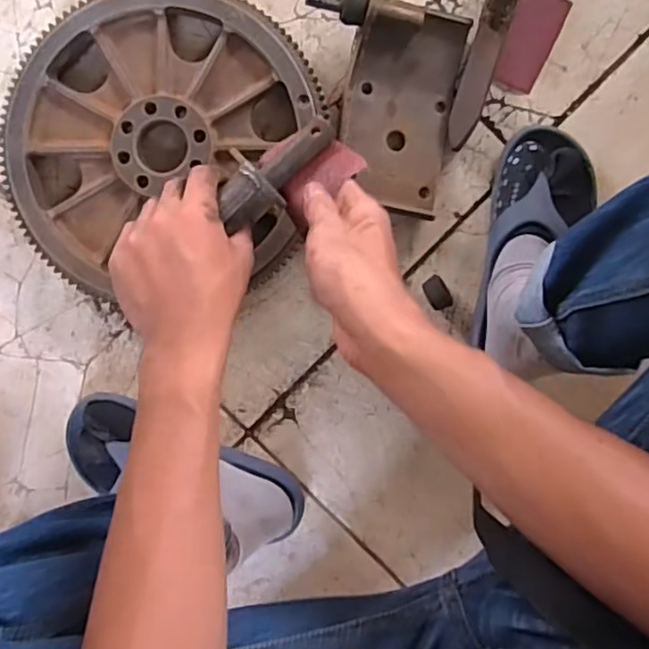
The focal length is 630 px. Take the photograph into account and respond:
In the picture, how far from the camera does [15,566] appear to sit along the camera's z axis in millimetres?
421

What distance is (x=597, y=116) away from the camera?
2.059 feet

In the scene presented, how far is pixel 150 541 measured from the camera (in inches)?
12.76

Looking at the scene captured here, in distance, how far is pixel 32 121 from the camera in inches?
23.90

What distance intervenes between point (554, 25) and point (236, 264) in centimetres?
44.5

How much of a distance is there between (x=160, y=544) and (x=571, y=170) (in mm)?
493

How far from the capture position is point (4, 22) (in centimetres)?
63.3

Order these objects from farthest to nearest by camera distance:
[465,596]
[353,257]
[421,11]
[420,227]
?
1. [420,227]
2. [421,11]
3. [465,596]
4. [353,257]

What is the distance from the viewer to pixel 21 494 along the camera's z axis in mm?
702

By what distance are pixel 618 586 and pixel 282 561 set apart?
45.2 cm

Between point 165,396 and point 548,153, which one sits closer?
point 165,396

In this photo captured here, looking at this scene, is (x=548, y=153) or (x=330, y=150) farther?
(x=548, y=153)

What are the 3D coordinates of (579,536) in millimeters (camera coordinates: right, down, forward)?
(121, 99, 308)

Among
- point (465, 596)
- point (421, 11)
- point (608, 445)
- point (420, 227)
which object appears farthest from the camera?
point (420, 227)

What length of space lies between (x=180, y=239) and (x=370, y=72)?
321 mm

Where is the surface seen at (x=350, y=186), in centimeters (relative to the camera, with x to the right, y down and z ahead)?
(1.7, -9.1, 40.4)

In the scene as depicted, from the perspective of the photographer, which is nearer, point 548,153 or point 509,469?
point 509,469

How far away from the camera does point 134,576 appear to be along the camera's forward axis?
317 mm

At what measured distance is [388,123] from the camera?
618 mm

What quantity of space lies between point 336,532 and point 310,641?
0.293 meters

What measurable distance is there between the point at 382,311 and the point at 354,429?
0.360 metres

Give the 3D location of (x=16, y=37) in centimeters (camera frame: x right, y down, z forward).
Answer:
(-32.0, -30.0, 63.4)

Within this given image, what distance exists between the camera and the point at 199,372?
371 millimetres
